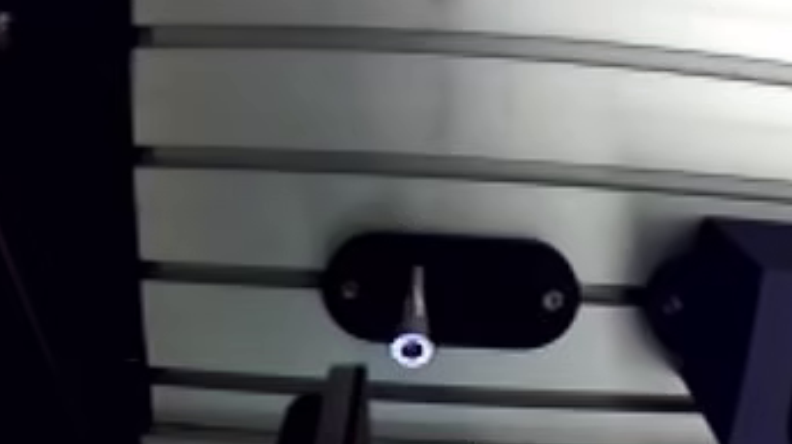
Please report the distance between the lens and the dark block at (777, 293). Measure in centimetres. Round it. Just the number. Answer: 29
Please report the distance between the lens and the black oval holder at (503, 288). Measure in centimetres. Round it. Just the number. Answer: 35
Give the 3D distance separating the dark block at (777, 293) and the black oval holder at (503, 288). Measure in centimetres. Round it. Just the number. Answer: 11
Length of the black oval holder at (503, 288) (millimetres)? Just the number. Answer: 105
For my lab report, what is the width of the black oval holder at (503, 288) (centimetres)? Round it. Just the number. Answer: 4
